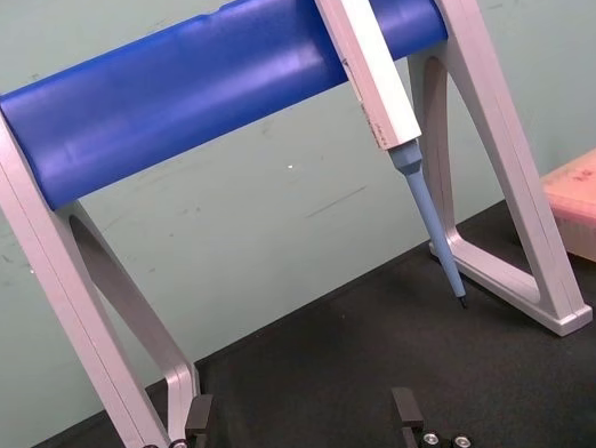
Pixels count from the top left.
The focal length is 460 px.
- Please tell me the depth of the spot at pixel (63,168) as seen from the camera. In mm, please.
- 240 millimeters.
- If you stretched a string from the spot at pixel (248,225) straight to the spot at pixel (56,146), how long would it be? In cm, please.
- 45.2 centimeters.
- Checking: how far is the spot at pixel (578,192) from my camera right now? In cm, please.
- 32.0 centimeters.
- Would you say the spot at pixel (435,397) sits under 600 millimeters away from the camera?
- Yes.
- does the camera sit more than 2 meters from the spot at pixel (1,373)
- No.
